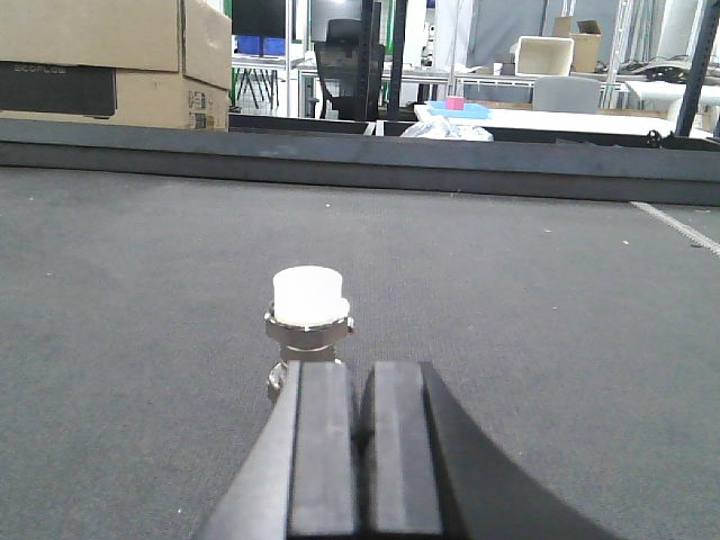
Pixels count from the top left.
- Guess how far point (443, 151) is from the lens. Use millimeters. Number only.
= 928
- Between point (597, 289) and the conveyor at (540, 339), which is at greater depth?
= point (597, 289)
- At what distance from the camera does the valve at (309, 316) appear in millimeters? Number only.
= 319
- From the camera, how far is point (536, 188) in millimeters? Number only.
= 954
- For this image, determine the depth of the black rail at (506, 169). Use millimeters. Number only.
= 939
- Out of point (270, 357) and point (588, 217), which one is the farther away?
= point (588, 217)
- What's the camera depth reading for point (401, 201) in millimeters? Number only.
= 864
